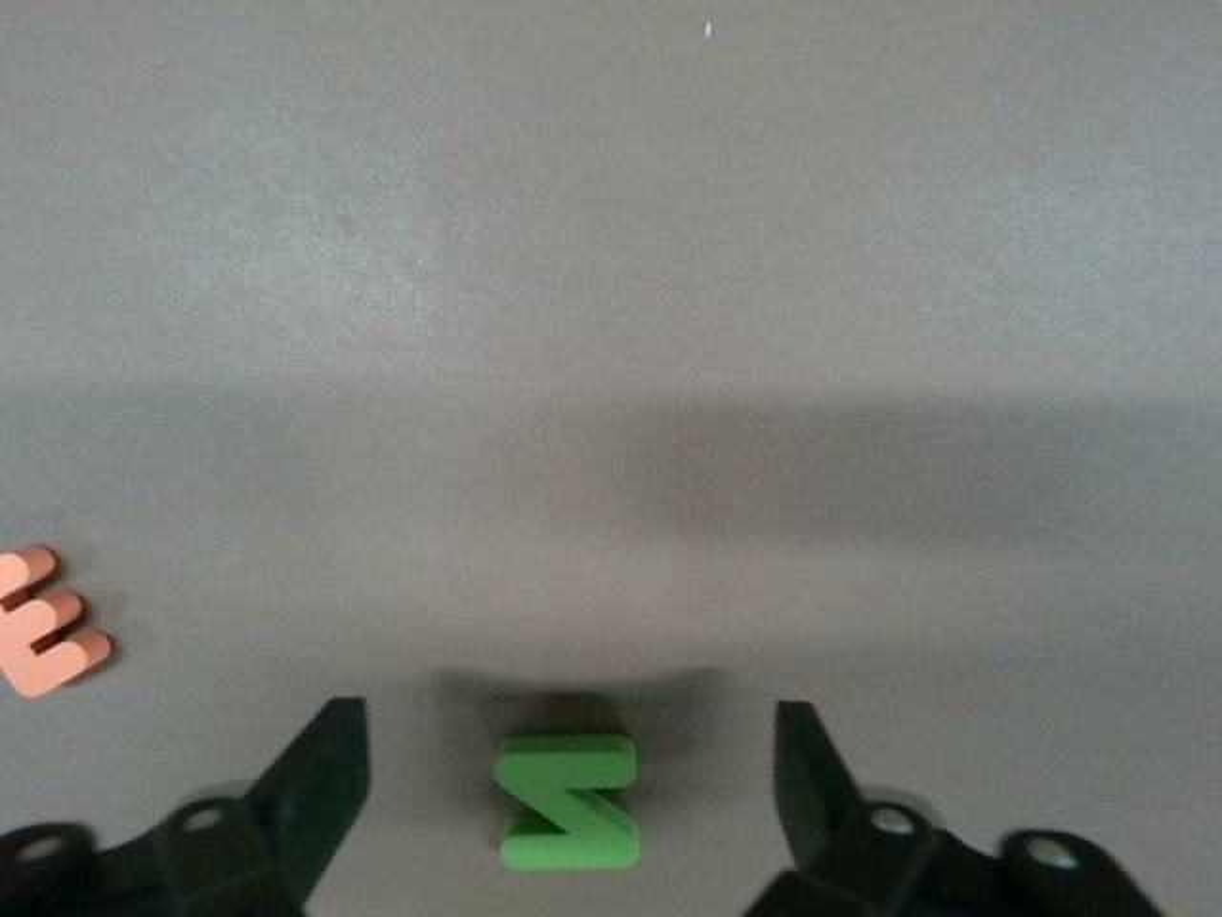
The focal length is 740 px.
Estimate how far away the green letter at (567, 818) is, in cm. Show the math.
Actual size ≈ 3.1 cm
Edges: (564, 734), (569, 870)
Size in the image = √((569 − 564)² + (870 − 734)²) = 136 px
Distance = focal length × actual size ÷ size in the image = 740 × 3.1 ÷ 136 = 16.9 cm
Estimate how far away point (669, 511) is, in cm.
16.2
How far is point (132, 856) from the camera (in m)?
0.105
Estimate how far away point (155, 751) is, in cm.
17.7
